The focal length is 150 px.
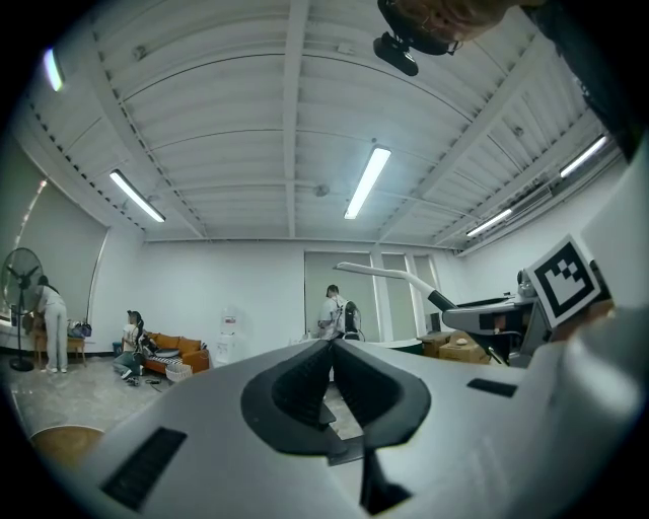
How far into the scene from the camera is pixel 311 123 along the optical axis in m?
1.210

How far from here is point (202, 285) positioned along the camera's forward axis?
2.552 m

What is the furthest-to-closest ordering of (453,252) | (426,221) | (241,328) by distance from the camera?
(453,252) → (426,221) → (241,328)

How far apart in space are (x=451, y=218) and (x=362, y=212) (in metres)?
2.166

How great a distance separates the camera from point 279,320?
105.03 inches

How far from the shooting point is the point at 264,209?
96.36 inches

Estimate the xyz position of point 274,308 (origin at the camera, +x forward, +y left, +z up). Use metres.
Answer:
(2.729, 0.970, -0.905)

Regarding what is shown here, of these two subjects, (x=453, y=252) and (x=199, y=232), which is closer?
(x=199, y=232)

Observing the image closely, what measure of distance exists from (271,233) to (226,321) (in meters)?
1.837

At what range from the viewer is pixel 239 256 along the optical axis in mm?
2916

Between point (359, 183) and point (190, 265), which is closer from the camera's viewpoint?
point (359, 183)

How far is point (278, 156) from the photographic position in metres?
1.551

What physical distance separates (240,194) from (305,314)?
93.90 inches

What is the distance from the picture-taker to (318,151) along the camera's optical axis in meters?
1.533

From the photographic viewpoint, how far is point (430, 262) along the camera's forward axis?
3.845m

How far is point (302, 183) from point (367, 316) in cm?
279.6

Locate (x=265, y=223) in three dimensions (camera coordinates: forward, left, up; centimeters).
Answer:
(286.5, 120.1, 74.0)

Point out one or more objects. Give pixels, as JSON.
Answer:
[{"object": "squeegee", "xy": [390, 273]}]
